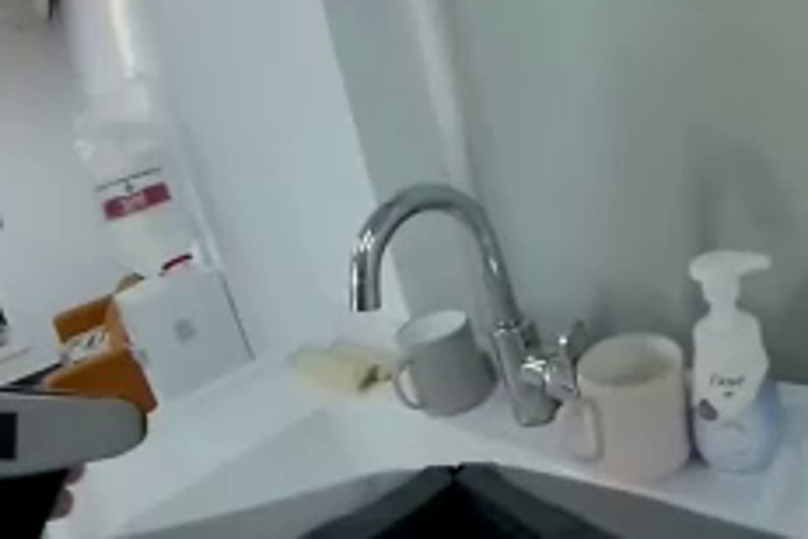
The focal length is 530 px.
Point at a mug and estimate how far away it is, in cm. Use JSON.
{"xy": [631, 404], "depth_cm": 36.3}
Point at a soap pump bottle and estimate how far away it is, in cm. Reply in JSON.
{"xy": [736, 365], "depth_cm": 32.9}
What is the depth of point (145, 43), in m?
1.382
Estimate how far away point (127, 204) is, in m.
1.324
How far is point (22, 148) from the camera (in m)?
3.050
